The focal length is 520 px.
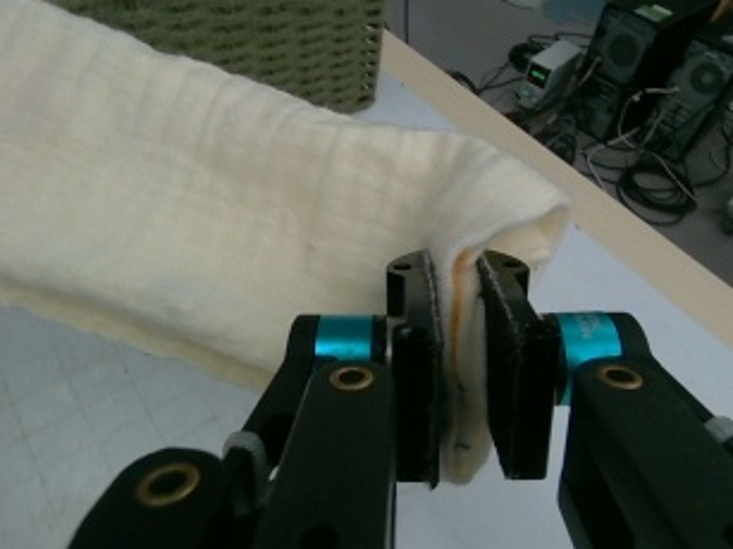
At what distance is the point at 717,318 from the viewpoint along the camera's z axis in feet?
1.046

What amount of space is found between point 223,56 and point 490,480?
11.19 inches

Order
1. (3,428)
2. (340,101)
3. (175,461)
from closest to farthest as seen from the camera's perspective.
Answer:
(175,461), (3,428), (340,101)

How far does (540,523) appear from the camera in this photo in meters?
0.229

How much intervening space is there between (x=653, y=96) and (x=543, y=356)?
1.661 meters

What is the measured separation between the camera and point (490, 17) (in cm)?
206.0

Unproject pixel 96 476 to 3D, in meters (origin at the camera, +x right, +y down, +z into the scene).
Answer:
(-0.116, 0.087, 0.230)

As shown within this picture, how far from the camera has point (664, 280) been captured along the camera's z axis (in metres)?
0.335

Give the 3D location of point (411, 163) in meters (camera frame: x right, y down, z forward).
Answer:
(0.009, -0.022, 0.101)

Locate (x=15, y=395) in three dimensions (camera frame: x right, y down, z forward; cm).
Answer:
(-16.3, 5.6, 25.1)

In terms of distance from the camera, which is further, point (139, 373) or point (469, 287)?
point (139, 373)

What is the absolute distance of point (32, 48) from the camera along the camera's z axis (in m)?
0.120

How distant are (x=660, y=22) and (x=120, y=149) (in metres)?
1.562

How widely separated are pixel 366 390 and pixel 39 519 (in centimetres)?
22.1

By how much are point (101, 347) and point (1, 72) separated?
0.590 ft

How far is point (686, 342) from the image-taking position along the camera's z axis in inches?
11.72

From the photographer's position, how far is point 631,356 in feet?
0.245

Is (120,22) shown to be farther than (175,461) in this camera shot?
Yes

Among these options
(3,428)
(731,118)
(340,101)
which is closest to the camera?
(3,428)

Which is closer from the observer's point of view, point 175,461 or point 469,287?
point 175,461

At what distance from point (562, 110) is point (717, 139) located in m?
0.564

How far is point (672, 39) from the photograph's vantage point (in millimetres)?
1347

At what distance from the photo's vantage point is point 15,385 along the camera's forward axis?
25.5 centimetres
